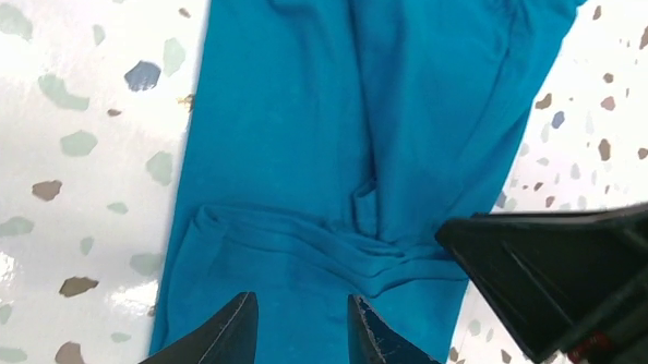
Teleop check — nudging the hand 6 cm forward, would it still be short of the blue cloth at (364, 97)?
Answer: Yes.
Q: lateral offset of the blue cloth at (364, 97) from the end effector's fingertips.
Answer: Right: 1.2 in.
